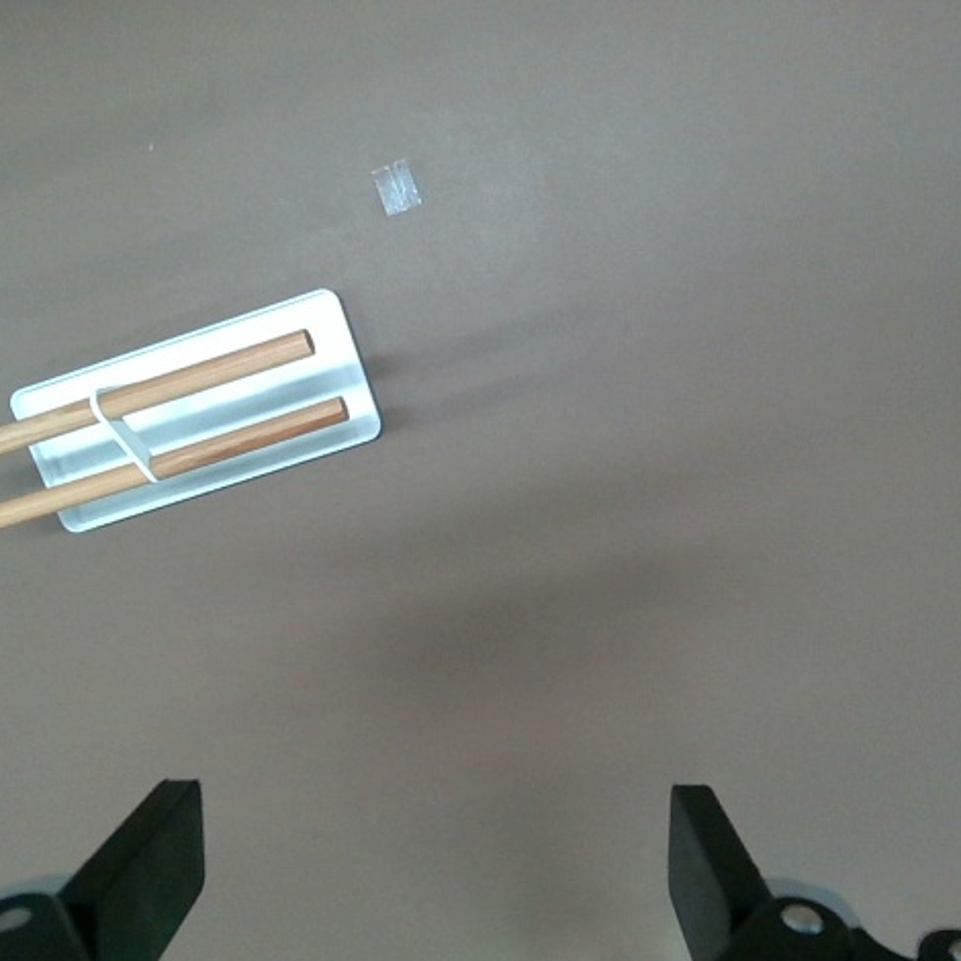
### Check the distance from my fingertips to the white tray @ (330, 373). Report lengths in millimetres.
417

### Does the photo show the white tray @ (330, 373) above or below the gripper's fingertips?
above

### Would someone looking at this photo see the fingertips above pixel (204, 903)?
yes

